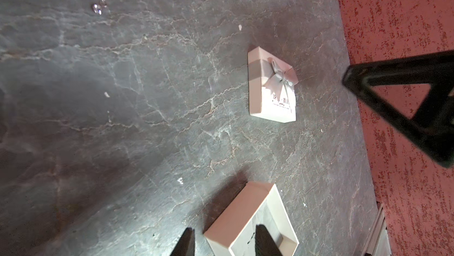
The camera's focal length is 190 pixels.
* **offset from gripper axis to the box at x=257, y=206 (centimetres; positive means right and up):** (3, -4)
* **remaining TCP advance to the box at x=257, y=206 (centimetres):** 5
